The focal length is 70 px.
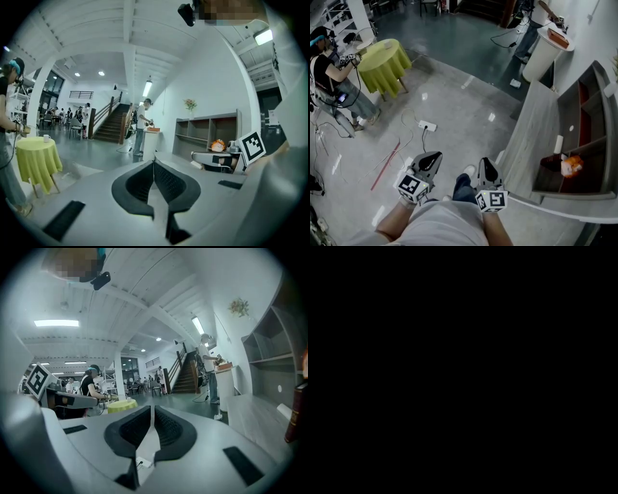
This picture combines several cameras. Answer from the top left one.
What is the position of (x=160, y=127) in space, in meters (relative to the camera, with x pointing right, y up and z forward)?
(0.240, -0.129, 2.299)

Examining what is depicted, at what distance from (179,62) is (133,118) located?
1.96m

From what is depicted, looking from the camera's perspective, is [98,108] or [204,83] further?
[98,108]

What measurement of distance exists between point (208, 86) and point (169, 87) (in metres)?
1.43

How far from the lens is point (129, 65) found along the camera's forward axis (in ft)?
5.28

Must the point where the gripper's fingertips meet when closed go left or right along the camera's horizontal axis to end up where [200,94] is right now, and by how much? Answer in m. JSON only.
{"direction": "right", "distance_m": 0.662}

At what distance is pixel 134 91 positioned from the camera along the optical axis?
11.161ft

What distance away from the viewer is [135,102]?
4.36m

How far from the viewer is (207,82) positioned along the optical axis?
2.479 ft

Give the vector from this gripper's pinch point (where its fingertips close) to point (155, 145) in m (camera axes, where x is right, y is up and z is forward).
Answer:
(0.046, -0.464, 1.604)

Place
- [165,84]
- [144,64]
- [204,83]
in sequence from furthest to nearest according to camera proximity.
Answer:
[165,84] > [144,64] > [204,83]

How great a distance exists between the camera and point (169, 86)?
6.512 ft

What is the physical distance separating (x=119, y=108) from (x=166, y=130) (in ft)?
11.00

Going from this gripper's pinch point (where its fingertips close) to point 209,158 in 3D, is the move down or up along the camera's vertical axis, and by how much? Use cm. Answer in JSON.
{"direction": "down", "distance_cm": 3.8}

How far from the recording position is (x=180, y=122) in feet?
3.88

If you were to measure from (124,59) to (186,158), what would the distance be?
97.76 inches

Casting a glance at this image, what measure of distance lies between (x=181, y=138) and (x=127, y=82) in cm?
270.1

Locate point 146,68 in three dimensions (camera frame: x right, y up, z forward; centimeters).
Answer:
(-23.7, 176.2, 200.4)

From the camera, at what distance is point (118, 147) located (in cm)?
239.2

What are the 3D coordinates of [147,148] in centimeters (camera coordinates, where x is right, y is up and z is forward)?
(-15.3, -59.1, 167.6)

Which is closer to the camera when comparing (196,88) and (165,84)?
(196,88)

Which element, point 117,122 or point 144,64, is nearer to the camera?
point 144,64

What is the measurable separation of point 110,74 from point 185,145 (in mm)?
3730

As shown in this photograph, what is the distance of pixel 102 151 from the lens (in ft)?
6.09

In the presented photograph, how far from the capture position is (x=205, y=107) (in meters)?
0.80

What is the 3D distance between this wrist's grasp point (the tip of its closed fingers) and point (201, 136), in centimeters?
91.3

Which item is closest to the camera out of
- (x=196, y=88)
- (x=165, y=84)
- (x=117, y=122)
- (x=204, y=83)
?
(x=204, y=83)
